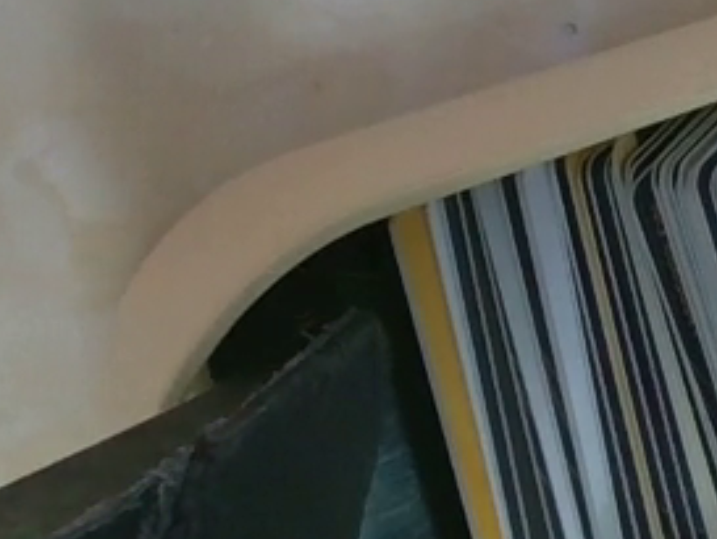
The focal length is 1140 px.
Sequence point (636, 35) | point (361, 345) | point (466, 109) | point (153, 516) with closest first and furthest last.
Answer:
point (153, 516) → point (361, 345) → point (466, 109) → point (636, 35)

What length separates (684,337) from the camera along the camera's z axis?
17.0cm

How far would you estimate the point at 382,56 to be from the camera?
0.174 metres

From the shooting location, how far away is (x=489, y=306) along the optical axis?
0.530 feet

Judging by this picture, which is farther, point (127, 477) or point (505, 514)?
point (505, 514)

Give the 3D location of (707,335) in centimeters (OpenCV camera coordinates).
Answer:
(5.3, 1.1, 16.9)

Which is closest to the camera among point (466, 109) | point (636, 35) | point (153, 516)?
point (153, 516)

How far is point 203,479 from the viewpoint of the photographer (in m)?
0.100

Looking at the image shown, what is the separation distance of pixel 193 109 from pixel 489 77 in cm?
4.5

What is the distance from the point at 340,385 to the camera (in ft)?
0.445

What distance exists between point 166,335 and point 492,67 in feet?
0.231

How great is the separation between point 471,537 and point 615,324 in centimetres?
4.2

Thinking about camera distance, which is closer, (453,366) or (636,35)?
(453,366)

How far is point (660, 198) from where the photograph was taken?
0.160 metres

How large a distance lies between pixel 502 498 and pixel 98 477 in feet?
0.273

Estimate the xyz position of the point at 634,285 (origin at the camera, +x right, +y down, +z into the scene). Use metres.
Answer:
(0.041, 0.003, 0.166)

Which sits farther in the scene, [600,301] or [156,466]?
[600,301]

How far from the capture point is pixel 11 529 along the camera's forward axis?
8.9cm

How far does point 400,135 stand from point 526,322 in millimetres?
32

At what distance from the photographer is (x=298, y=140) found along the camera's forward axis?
0.173 metres

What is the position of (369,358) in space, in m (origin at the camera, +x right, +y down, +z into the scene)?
(0.002, 0.011, 0.148)

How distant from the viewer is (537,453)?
170mm

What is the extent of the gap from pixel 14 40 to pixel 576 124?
72mm
